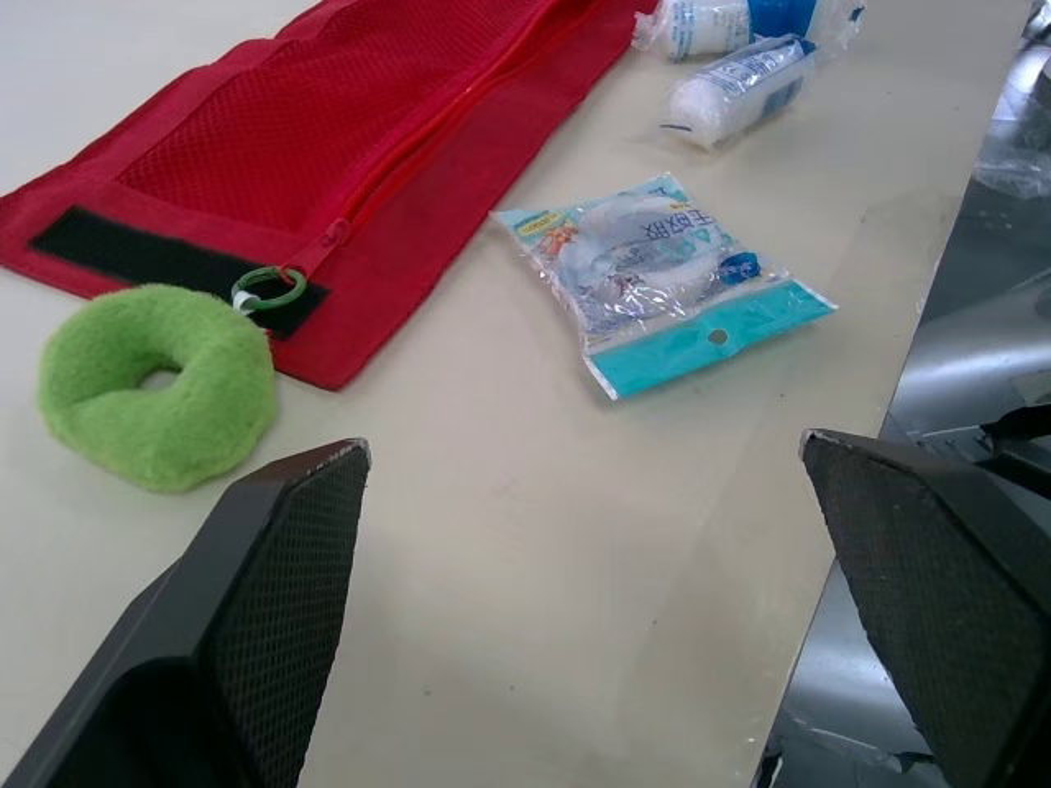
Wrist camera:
Would the centre of the photo get closer to the plastic-wrapped white roll if the plastic-wrapped white roll were nudged slightly rightward? no
If the image is read out row by row starting from the top, is the plastic-wrapped white roll reached before the teal packet at (x=665, y=296)? yes
For someone behind the camera facing the same way, is the plastic-wrapped white roll on their right-hand side? yes
